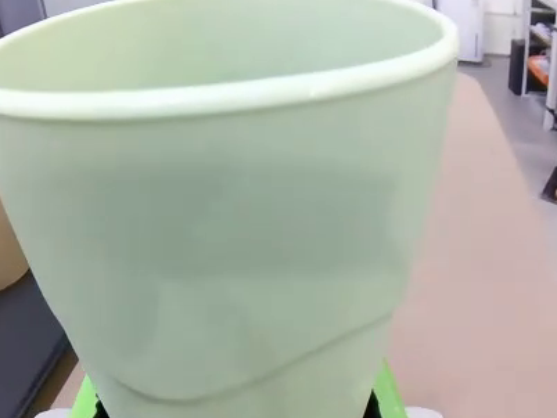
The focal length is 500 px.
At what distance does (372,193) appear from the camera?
64 millimetres

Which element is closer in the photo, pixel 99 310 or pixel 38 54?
pixel 99 310

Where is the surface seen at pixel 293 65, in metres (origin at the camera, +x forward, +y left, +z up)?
(0.111, -0.004, 0.032)

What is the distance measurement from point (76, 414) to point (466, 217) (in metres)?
0.31

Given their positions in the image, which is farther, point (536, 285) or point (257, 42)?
point (536, 285)

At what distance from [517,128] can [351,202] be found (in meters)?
2.74

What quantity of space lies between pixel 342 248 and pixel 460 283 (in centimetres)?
25.6

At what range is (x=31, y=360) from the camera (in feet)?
0.84

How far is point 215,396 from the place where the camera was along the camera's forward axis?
77 mm

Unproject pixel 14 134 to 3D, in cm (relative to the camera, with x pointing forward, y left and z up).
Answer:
(5.5, 3.2, 0.9)

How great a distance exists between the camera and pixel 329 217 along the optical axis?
6.2 cm

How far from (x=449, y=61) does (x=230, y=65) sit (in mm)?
62

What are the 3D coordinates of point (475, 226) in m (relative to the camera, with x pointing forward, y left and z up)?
(0.345, -0.143, -0.011)

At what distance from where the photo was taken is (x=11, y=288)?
312mm

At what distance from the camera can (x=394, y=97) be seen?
2.32 inches

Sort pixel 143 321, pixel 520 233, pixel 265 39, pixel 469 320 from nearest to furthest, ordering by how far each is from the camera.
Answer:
pixel 143 321, pixel 265 39, pixel 469 320, pixel 520 233

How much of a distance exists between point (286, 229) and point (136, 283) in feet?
0.07

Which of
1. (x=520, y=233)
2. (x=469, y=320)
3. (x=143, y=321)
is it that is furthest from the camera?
(x=520, y=233)

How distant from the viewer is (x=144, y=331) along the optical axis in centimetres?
6.8

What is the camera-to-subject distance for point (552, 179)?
1959 mm

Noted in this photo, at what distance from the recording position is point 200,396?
0.253 ft

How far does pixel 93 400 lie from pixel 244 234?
77 mm

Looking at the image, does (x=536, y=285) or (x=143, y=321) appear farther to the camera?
(x=536, y=285)
